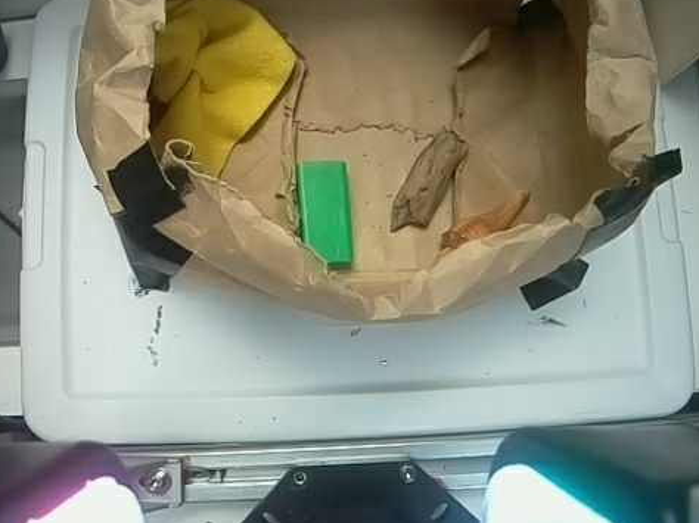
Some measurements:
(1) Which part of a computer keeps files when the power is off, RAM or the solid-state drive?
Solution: The solid-state drive
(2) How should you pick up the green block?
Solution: Grip it across its narrow sides and lift it straight up, clear of the paper rim.
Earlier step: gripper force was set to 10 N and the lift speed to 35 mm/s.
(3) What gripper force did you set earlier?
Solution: 10 N
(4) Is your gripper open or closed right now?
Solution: Open
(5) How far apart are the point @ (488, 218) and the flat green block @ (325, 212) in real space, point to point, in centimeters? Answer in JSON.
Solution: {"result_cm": 9.7}
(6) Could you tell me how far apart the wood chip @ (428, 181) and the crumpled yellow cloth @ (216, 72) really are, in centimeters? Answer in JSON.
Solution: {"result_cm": 13.8}
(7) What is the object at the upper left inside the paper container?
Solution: A yellow cloth
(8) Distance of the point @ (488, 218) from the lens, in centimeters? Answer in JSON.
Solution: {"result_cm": 29.8}
